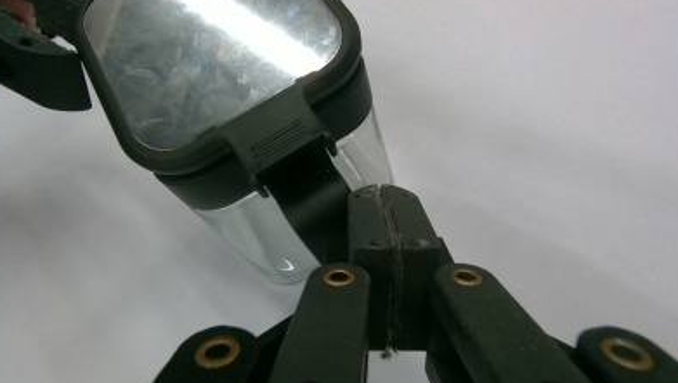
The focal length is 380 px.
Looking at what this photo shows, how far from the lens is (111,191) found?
0.247m

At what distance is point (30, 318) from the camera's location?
20.2cm

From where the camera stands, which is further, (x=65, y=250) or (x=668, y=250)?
(x=65, y=250)

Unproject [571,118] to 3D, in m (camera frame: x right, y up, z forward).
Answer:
(0.113, 0.035, 0.179)

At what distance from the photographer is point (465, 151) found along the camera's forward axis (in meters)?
0.186

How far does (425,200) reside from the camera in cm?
17.6

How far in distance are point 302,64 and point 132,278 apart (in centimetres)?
15.1

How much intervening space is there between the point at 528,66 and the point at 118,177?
26.3cm

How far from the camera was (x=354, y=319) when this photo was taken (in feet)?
0.192

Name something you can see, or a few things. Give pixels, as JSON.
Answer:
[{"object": "glossy lid", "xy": [217, 59]}, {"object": "clear wall", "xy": [250, 238]}]

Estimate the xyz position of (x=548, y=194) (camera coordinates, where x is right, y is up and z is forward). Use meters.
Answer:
(0.091, -0.002, 0.159)

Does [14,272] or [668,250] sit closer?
[668,250]

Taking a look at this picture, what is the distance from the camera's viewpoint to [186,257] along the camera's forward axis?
0.196m

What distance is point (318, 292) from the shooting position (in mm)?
66

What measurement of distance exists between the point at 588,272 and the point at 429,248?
0.099 meters

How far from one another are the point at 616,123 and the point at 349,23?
0.448ft

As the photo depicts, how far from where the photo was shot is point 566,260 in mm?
142

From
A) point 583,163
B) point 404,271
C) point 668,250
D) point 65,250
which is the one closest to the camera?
point 404,271
